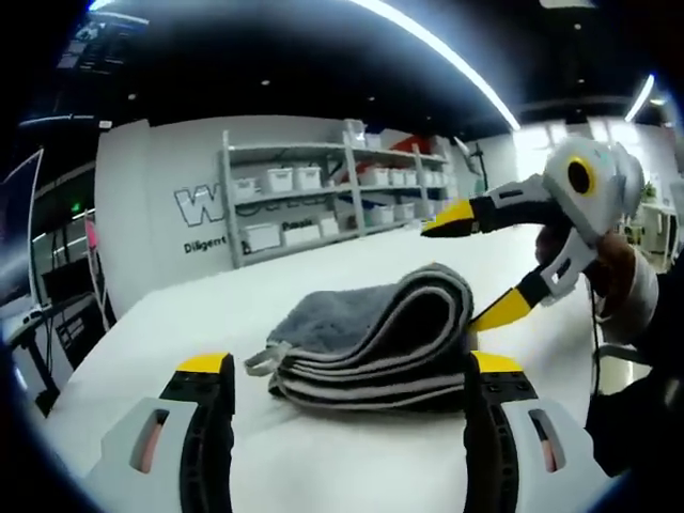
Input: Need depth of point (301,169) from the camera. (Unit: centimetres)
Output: 227.8 cm
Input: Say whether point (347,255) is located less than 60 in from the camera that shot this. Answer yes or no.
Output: Yes
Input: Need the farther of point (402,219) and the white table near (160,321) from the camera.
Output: Point (402,219)
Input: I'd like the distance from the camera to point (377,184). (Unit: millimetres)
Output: 3093 mm
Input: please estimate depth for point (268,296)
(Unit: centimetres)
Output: 49.6 cm
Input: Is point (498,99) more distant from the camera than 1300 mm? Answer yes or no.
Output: Yes
